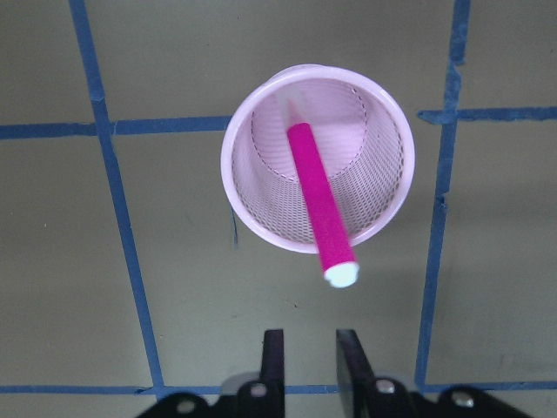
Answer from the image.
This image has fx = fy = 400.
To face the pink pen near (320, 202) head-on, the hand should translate one centimetre right and six centimetres up.
